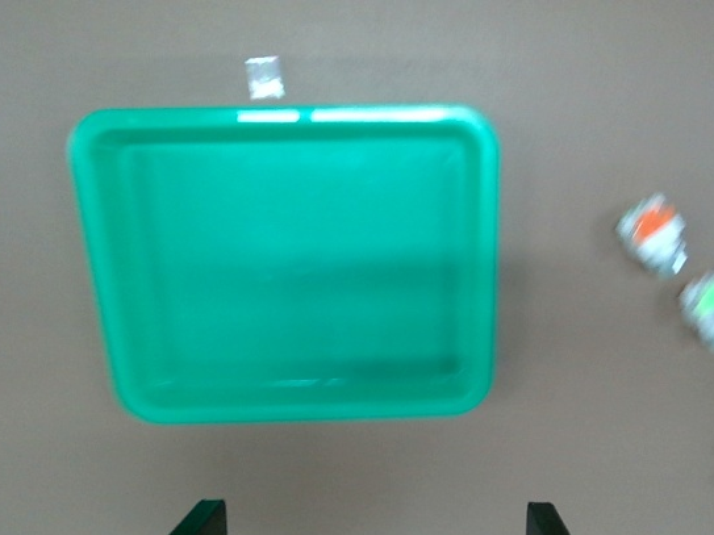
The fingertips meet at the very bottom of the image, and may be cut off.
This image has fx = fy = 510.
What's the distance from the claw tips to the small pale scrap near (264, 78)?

about 36.6 cm

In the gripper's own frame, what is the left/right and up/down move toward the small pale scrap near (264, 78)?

left: 10.6 cm, up: 23.4 cm

